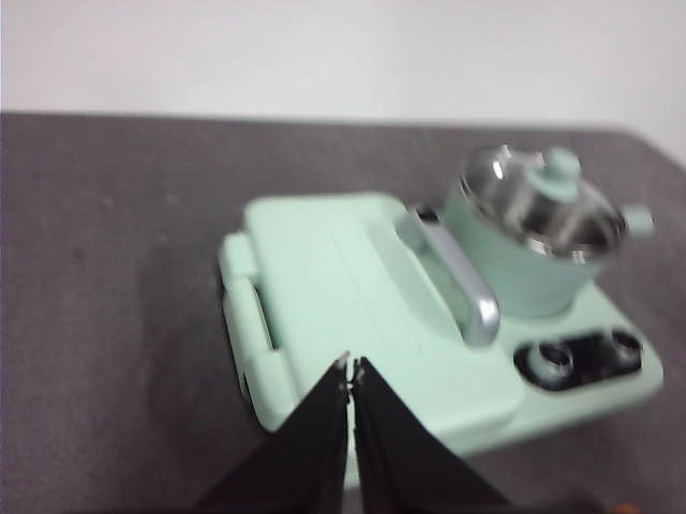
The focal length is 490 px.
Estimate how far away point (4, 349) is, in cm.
38.1
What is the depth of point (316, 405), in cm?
9.4
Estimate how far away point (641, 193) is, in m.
0.803
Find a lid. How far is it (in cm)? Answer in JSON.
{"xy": [534, 195], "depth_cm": 43.8}
